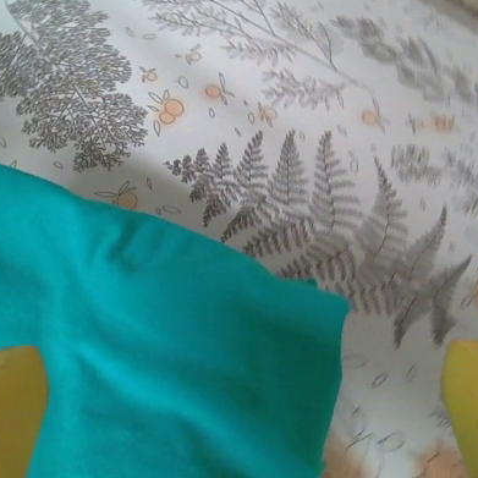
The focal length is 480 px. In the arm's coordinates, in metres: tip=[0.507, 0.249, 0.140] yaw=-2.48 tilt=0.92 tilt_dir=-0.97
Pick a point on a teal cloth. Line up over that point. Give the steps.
Teal cloth: pixel (193, 362)
Going straight down, the gripper lands at: (222, 402)
Gap right in the picture ~ -0.011 m
Gap up in the picture ~ 0.010 m
Picture right, in the arm's axes = (cos(yaw), sin(yaw)) = (cos(-2.48), sin(-2.48)) = (-0.789, -0.614)
Picture up, in the arm's axes = (-sin(yaw), cos(yaw)) = (0.614, -0.789)
Move = gap right * picture right + gap up * picture up = -0.011 * (-0.789, -0.614) + 0.010 * (0.614, -0.789) = (0.015, -0.001) m
Target = tip + move = (0.507, 0.249) + (0.015, -0.001) = (0.522, 0.248) m
Length of the move = sqrt(0.015**2 + (-0.001)**2) = 0.015 m
Lined up before moving (within 0.02 m)? 0.015 < 0.02, so yes
